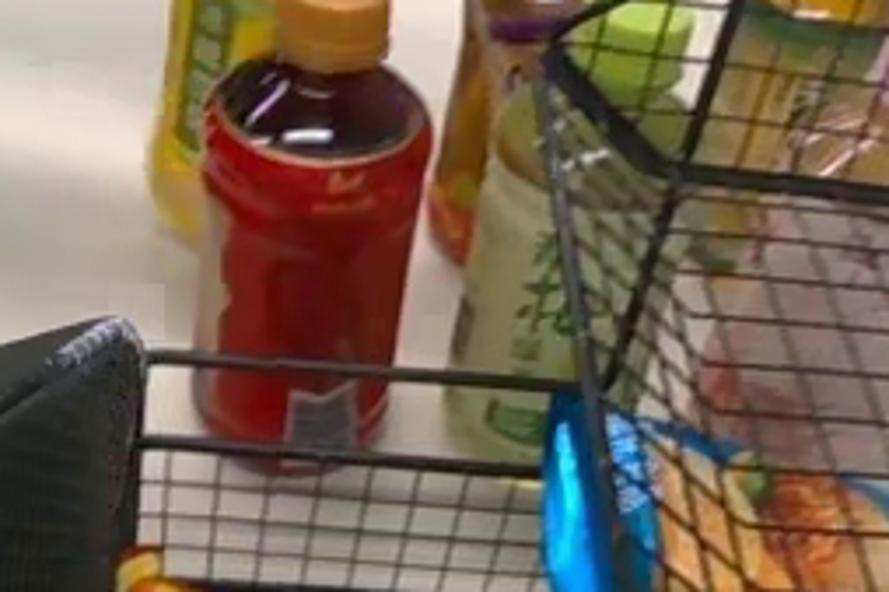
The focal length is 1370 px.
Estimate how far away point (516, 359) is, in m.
0.387
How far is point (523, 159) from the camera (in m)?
0.362
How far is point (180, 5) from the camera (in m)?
0.420
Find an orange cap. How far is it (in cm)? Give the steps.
Position in the image: (334, 1)
Opposite edges: (278, 14), (390, 14)
Size in the image = 390 - 278 = 112 px
Actual size: about 2.7 cm
Distance from the camera = focal length * actual size / size in the image = 1370 * 2.7 / 112 = 33.0 cm
